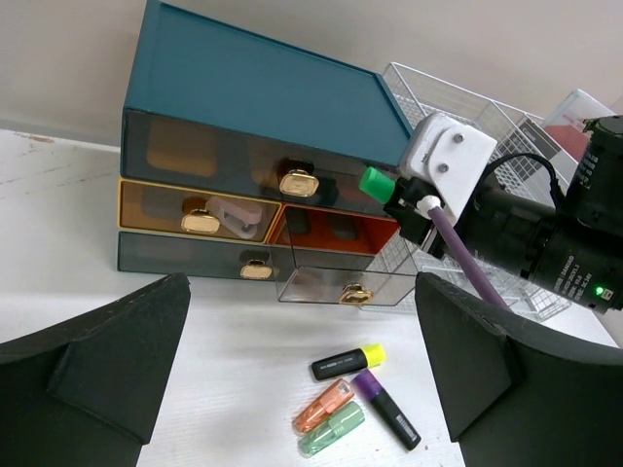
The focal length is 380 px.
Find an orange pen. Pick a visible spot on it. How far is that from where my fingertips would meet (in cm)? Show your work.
Where the fingertips would meet: at (299, 280), depth: about 14.9 cm
Orange pen: at (341, 391), depth: about 45.5 cm
Forward = object depth - fingertip depth = 45.5 - 14.9 = 30.6 cm
Right of the fingertips: about 3.8 cm
Down from the fingertips: about 16.7 cm
Distance = sqrt(forward^2 + right^2 + down^2) = sqrt(30.6^2 + 3.8^2 + 16.7^2) = 35.1 cm
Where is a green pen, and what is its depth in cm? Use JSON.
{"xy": [347, 418], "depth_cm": 43.5}
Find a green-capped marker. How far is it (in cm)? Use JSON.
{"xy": [377, 185], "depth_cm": 26.4}
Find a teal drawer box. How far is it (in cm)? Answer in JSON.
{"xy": [235, 111], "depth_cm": 35.7}
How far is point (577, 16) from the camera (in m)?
0.63
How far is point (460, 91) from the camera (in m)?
0.66
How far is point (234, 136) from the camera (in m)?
0.34
